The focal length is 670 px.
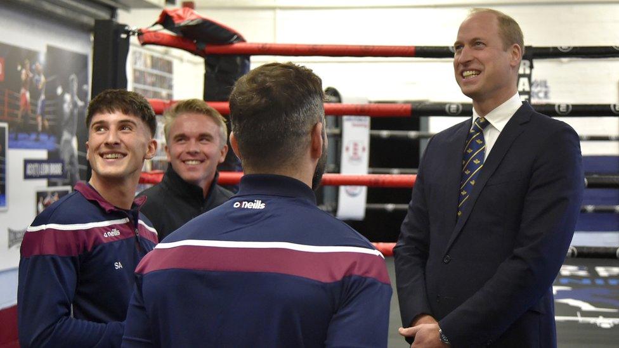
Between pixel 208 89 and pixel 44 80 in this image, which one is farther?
pixel 44 80

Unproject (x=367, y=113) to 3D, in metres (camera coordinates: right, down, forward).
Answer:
(0.25, -0.26, 2.90)

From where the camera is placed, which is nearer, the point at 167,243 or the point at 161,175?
the point at 167,243

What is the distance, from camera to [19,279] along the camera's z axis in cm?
157

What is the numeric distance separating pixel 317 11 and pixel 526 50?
6106 mm

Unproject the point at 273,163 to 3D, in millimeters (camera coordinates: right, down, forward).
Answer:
(-54, -16, 1020)

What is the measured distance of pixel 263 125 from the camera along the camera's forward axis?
1.01m

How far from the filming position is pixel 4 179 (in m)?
4.61

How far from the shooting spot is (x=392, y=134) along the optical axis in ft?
18.5

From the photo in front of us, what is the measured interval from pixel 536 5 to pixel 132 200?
24.5 feet

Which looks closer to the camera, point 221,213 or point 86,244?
point 221,213

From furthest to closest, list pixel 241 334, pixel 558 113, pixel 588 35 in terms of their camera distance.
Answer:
pixel 588 35 → pixel 558 113 → pixel 241 334

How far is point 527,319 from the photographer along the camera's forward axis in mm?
1691

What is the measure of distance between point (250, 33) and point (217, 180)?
6.47 m

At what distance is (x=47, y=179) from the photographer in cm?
514

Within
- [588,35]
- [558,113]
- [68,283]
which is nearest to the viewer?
[68,283]

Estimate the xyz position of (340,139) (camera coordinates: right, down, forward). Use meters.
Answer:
(0.30, -0.34, 6.55)

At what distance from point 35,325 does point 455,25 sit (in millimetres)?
7558

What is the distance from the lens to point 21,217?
4770 millimetres

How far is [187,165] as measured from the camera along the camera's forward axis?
223 centimetres

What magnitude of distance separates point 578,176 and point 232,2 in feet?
24.8

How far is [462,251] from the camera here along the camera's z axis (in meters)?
1.74

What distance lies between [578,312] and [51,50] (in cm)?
418
